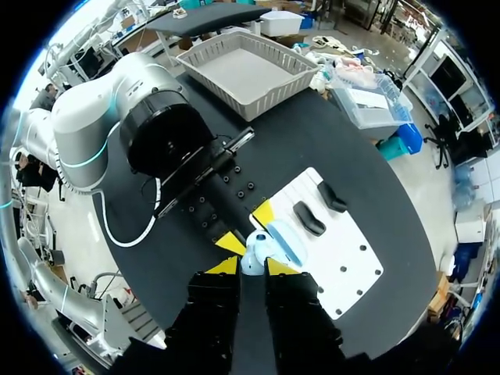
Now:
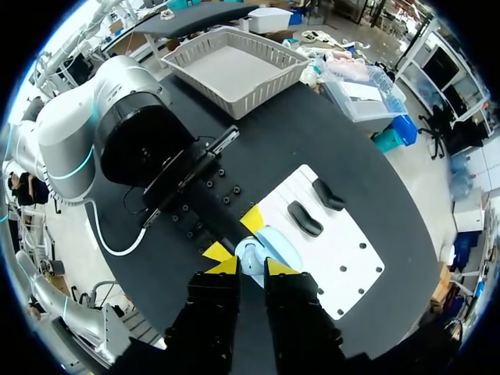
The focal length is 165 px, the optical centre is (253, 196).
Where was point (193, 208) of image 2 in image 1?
[209, 200]
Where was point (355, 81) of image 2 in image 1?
[363, 88]
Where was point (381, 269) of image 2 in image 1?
[380, 272]
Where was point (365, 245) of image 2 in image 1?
[365, 247]
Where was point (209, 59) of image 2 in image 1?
[222, 61]
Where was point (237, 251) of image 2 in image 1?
[248, 241]
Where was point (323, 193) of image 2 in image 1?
[327, 195]
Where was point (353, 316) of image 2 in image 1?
[351, 316]
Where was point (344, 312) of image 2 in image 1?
[342, 312]
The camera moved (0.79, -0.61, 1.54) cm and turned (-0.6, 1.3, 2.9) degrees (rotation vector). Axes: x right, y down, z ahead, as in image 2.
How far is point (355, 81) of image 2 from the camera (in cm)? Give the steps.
Match in image 1: (363, 88)
Lens distortion: too large to triangulate
Depth: about 47.2 cm
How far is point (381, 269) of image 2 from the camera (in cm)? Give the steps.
Match in image 1: (380, 272)
Lens distortion: too large to triangulate
Depth: about 24.8 cm
